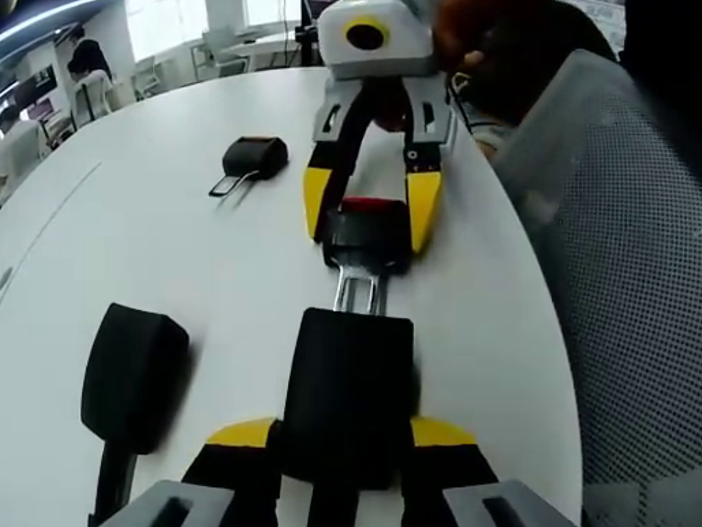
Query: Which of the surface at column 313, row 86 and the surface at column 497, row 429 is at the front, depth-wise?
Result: the surface at column 497, row 429
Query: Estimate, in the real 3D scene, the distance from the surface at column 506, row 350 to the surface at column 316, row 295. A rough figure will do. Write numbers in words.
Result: eleven centimetres
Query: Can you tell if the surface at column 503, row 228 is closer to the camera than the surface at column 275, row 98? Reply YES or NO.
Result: YES
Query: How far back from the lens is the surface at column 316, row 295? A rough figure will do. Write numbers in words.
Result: sixteen centimetres
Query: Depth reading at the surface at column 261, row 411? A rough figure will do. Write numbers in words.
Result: twelve centimetres
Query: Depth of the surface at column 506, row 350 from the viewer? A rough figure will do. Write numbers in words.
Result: fourteen centimetres
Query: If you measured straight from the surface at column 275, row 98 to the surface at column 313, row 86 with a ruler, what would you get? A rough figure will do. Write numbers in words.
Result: nine centimetres
